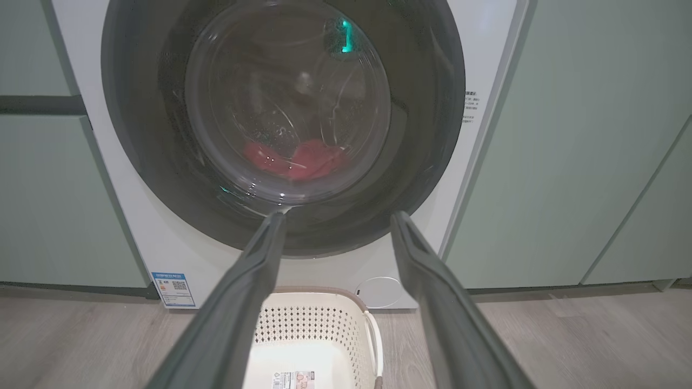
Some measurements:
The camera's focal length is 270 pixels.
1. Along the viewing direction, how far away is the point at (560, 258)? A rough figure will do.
26 inches
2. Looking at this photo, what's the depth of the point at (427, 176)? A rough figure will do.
17 inches
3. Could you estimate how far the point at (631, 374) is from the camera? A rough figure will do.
23 inches
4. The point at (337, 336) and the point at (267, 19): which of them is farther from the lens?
the point at (337, 336)
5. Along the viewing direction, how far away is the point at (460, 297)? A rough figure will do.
3 inches
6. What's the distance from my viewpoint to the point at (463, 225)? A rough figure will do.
22 inches
